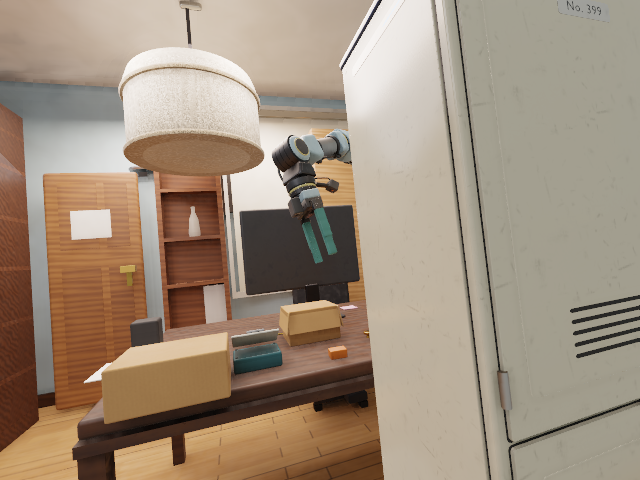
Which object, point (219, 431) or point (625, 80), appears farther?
point (219, 431)

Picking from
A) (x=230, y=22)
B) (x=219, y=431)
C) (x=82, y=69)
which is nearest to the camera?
(x=219, y=431)

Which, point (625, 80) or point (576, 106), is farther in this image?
point (625, 80)

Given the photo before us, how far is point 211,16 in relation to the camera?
7.507 ft

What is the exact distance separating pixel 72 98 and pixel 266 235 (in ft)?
9.315

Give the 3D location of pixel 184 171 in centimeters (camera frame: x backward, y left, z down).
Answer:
(-237.8, 107.3, -54.2)

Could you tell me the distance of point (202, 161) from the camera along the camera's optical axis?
2117 millimetres

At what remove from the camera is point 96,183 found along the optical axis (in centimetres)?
270.0

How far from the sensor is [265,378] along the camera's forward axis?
3.046 feet

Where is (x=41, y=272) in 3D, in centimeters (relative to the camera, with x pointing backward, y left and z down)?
(-277.0, 256.9, 30.0)

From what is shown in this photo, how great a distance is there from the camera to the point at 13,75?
2.730 meters

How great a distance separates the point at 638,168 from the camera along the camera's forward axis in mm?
338

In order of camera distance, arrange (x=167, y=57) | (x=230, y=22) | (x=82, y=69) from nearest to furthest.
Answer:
(x=167, y=57)
(x=230, y=22)
(x=82, y=69)

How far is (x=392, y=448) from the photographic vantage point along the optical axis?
45.2 centimetres

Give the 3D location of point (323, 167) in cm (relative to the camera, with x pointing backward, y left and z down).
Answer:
(-310.8, -3.6, -75.0)

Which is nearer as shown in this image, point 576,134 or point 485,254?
point 485,254

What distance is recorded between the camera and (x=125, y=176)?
2769mm

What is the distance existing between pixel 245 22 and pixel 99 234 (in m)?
2.181

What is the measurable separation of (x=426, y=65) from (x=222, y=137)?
67.57 inches

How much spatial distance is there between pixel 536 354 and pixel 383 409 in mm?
270

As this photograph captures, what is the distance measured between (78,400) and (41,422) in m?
0.247

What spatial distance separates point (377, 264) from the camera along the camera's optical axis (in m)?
0.451

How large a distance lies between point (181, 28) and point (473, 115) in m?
2.890
